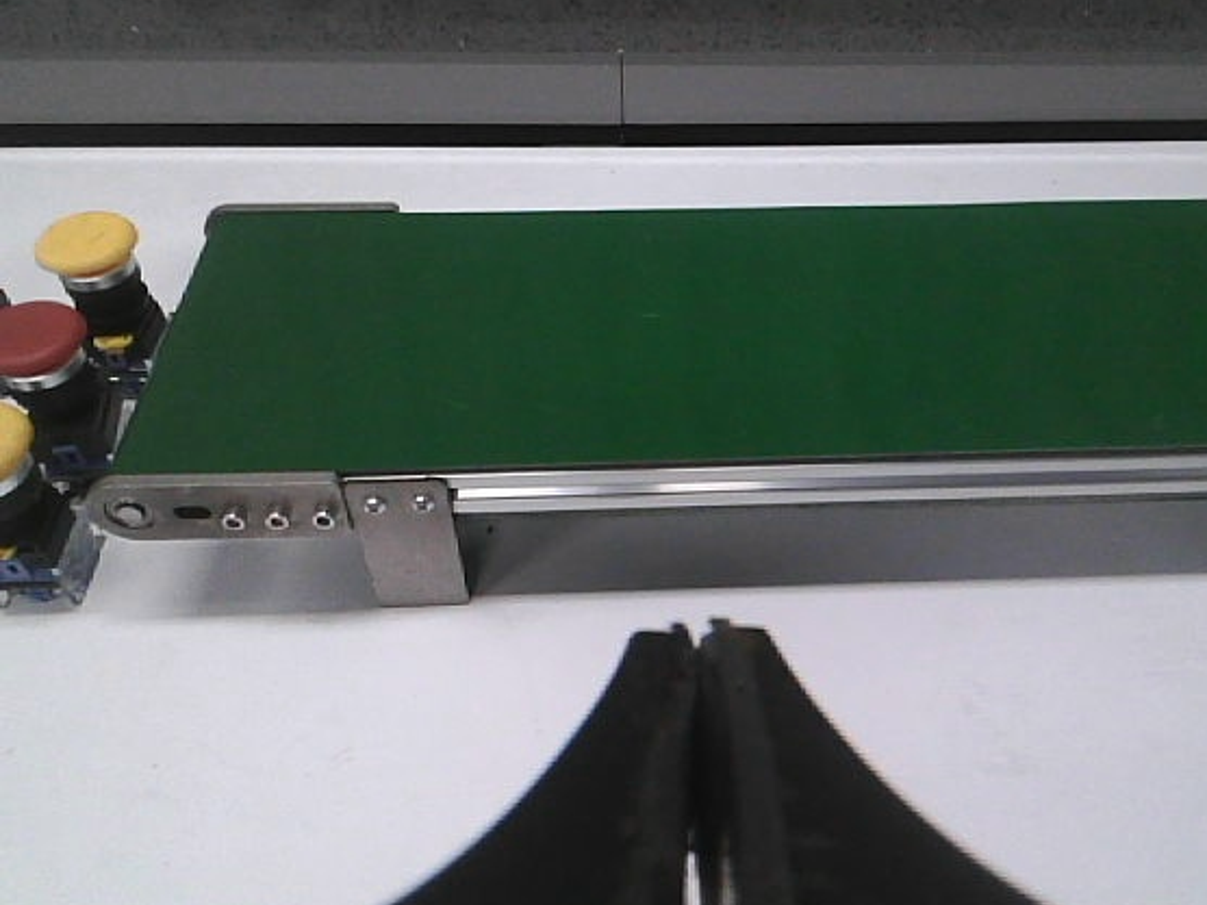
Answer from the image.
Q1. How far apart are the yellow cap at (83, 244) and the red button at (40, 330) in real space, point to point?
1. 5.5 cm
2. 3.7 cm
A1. 1

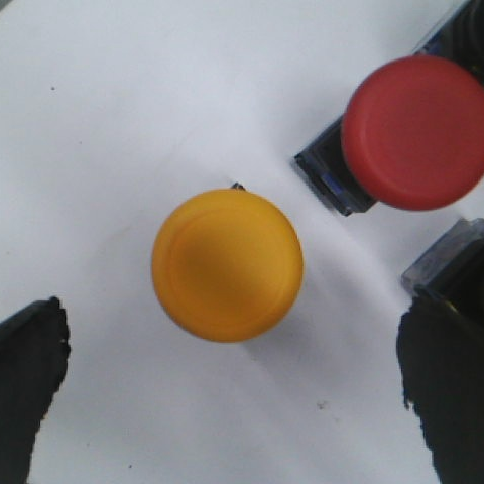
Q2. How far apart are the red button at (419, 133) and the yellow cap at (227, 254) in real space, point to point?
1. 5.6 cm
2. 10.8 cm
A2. 1

